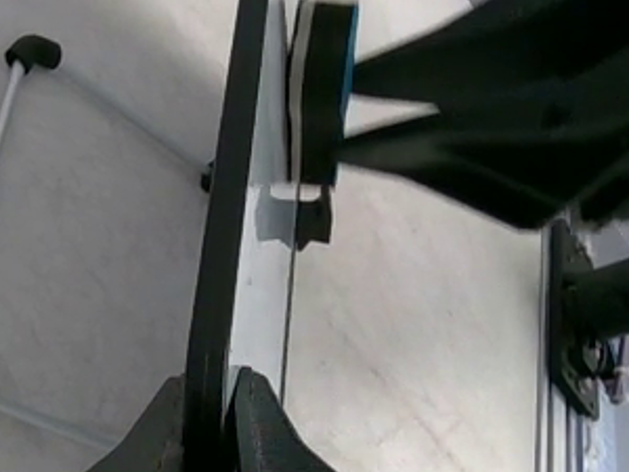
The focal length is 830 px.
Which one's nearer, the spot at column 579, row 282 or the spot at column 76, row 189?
spot at column 76, row 189
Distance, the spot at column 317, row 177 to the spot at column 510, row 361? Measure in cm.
37
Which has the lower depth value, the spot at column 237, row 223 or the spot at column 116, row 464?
spot at column 116, row 464
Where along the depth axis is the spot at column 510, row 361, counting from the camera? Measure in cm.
61
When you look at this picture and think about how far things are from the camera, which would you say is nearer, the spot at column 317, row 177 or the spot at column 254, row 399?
spot at column 254, row 399
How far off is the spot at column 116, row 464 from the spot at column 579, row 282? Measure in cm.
68
